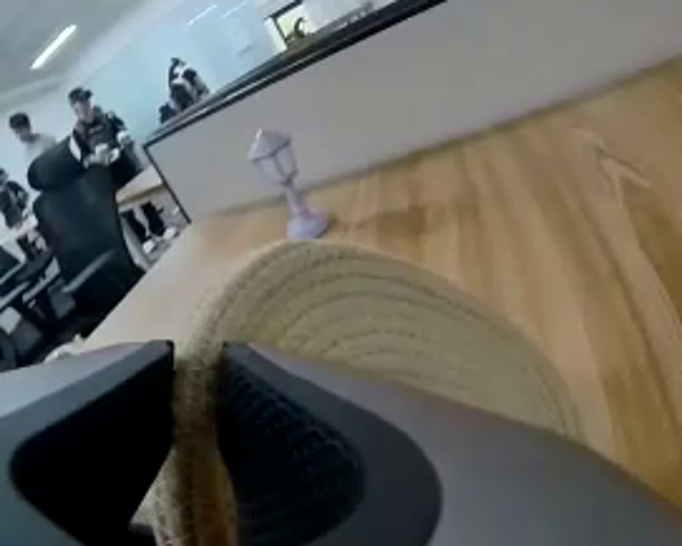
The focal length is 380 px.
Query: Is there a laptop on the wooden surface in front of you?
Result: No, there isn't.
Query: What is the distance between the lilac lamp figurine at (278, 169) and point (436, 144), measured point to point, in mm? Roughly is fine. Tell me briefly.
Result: Around 335 millimetres, point to point.
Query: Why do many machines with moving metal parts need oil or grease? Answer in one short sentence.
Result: Lubricant reduces friction and wear between the moving parts.
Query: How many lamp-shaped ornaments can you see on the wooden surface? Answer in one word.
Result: One
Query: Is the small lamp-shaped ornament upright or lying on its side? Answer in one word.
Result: Upright
